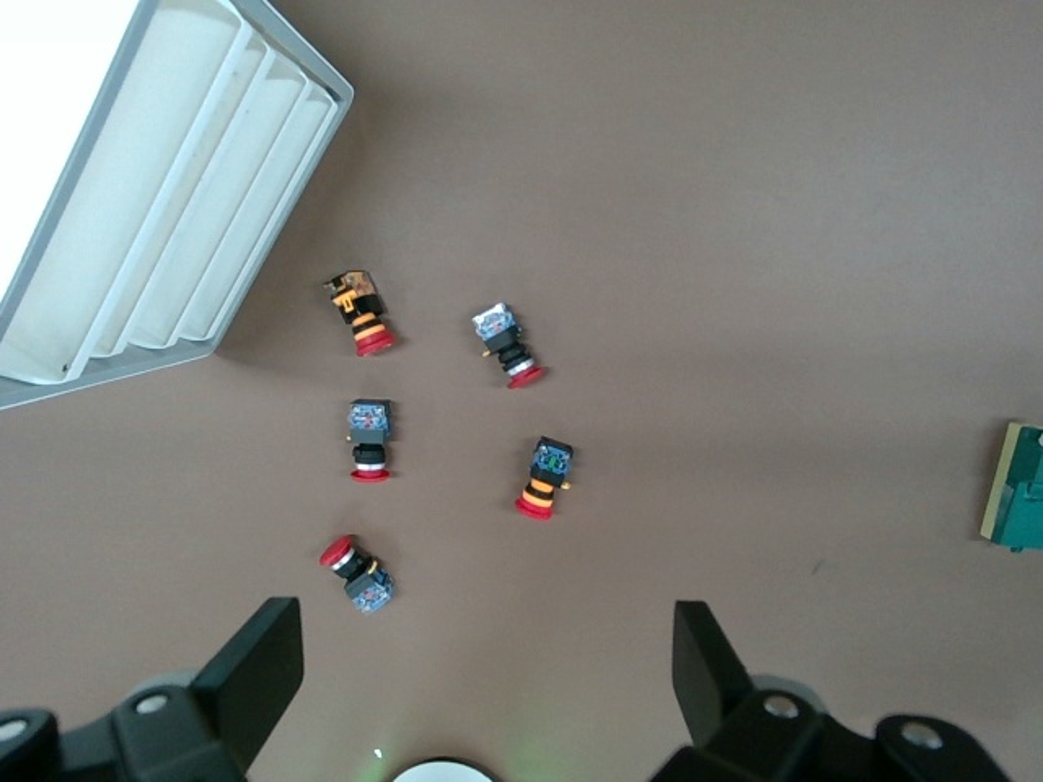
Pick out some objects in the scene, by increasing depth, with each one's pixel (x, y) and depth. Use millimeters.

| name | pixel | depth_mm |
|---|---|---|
| small toy figure | [354, 294] | 573 |
| small toy figure | [496, 326] | 581 |
| small toy figure | [369, 421] | 601 |
| small toy figure | [550, 466] | 603 |
| small toy figure | [369, 585] | 637 |

